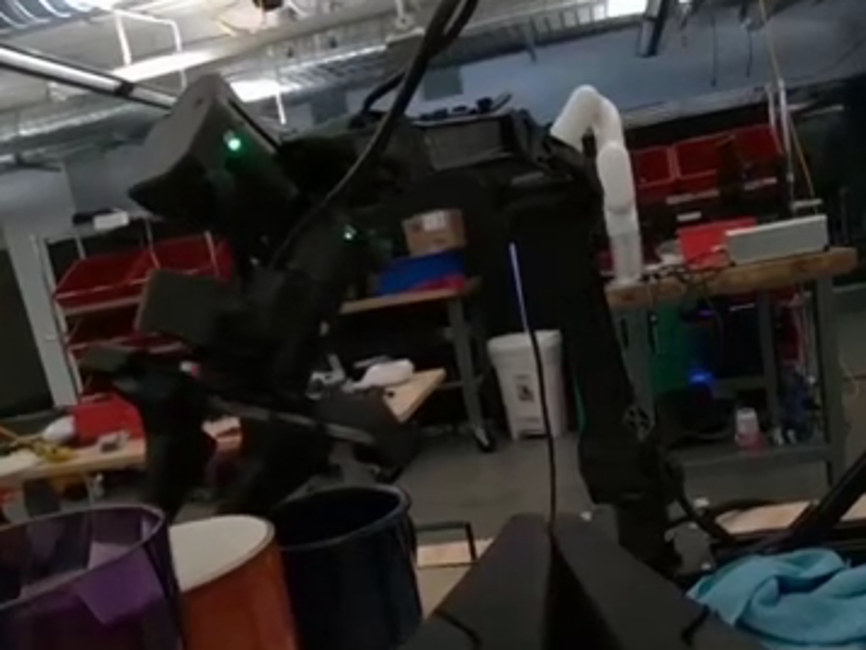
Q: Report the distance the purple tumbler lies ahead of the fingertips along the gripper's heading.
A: About 6.9cm, forward only.
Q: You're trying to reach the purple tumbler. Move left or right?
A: It's left for the purple tumbler.
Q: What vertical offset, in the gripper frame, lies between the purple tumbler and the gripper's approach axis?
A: Looks like 5.7cm down.
